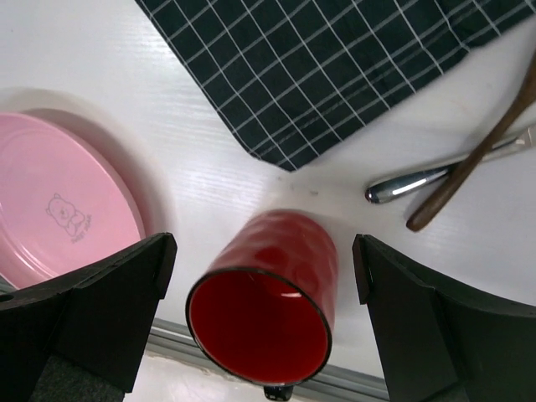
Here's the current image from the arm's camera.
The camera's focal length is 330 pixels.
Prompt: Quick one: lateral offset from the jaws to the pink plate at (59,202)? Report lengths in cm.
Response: Left 19.4 cm

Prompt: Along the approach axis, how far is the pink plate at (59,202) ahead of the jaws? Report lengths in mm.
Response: 108 mm

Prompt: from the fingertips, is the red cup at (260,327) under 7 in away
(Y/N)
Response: Y

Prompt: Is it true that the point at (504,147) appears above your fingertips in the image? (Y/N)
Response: Y

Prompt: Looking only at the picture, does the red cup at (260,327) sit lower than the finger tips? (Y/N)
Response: Y

